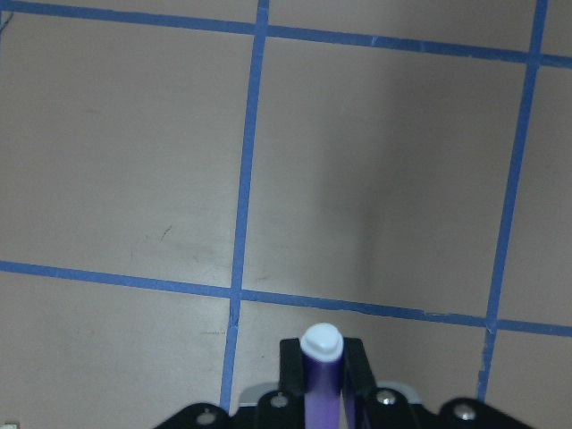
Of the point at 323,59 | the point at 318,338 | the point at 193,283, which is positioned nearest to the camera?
the point at 318,338

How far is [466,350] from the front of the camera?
0.390m

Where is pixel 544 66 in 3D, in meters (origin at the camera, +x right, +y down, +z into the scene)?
(0.224, -0.129, 0.362)

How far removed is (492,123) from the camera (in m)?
0.368

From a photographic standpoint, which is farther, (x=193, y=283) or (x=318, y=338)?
(x=193, y=283)

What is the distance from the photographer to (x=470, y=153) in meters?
0.371

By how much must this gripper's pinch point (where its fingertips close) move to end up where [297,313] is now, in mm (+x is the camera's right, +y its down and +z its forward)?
(-5, 36, 231)

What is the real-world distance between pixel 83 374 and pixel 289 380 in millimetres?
360

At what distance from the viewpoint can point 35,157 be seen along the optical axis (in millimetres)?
384

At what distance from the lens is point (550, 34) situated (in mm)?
359

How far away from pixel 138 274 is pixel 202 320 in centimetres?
7.4

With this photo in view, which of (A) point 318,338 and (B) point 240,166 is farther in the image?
(B) point 240,166

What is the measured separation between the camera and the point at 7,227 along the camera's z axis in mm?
392

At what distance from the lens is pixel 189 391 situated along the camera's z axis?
402 mm

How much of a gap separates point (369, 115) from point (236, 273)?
189mm

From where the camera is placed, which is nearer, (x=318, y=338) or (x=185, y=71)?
(x=318, y=338)

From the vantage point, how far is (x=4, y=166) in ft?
1.266

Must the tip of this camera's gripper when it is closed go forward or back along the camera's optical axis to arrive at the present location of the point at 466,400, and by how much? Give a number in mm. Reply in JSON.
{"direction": "back", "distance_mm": 52}

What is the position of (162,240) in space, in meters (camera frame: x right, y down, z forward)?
(-0.120, 0.025, 0.388)

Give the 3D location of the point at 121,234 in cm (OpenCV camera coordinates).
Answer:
(-15.9, 2.0, 38.9)

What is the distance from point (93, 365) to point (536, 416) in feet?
1.414

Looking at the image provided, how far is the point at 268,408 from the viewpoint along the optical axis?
0.359 ft

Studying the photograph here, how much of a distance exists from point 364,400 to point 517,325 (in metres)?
0.334

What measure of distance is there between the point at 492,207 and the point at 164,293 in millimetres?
315

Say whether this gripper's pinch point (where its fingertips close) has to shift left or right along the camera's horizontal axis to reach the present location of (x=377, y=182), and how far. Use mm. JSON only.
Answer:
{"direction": "right", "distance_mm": 68}

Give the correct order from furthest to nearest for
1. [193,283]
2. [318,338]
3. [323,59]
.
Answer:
[193,283], [323,59], [318,338]

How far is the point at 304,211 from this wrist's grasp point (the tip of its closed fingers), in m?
0.229
